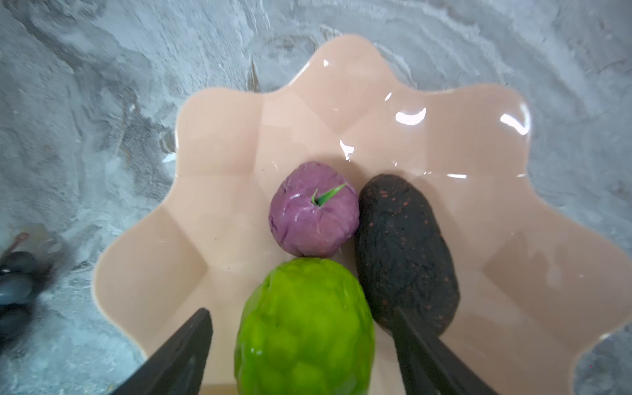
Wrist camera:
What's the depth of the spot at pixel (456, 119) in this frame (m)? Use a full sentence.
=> The distance between the lens and the spot at pixel (456, 119) is 0.135 metres.
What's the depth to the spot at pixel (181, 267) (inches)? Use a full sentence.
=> The depth of the spot at pixel (181, 267) is 5.2 inches.
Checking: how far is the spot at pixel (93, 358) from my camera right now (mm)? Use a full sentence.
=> The distance from the camera to the spot at pixel (93, 358) is 162 millimetres.
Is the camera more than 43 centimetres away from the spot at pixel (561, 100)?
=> no
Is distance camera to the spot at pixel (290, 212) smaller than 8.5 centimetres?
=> no
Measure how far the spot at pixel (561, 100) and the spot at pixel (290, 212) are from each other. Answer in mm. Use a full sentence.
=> The distance of the spot at pixel (561, 100) from the spot at pixel (290, 212) is about 261 millimetres.
